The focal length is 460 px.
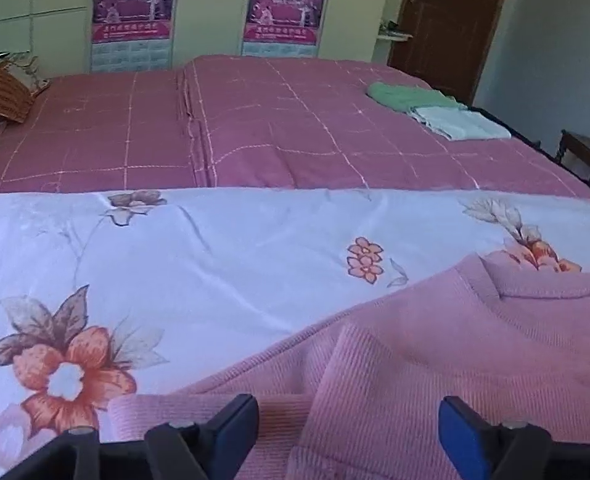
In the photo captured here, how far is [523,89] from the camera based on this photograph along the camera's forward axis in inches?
110.77

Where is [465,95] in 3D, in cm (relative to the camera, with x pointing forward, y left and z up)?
(313.1, -121.2, 109.6)

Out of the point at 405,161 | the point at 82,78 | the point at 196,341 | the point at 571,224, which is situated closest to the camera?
the point at 196,341

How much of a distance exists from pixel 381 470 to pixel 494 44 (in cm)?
347.6

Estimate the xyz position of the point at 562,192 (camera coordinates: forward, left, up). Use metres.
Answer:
(1.003, -0.652, 0.134)

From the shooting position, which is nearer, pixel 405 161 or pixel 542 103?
pixel 405 161

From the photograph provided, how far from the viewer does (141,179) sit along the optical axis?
2.922ft

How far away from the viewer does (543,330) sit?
22.0 cm

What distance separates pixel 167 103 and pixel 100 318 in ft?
3.95

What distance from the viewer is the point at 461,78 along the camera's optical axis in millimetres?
3028

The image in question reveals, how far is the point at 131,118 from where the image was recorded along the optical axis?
1.16 metres

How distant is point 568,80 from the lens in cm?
243.4

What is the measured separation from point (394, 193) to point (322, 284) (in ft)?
0.38

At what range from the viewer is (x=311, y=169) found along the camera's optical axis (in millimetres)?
878

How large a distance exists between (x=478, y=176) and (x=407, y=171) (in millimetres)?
183

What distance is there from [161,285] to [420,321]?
126 millimetres

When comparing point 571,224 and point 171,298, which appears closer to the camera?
point 171,298

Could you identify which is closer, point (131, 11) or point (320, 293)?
point (320, 293)

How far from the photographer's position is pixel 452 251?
27.3cm

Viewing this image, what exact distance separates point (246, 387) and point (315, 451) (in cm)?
3.9

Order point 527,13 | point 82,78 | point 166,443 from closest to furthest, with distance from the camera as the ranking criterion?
point 166,443 → point 82,78 → point 527,13

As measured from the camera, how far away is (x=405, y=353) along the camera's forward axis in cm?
19.4

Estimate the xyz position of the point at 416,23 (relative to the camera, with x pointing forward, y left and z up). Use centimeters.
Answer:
(268.0, -73.0, 141.5)
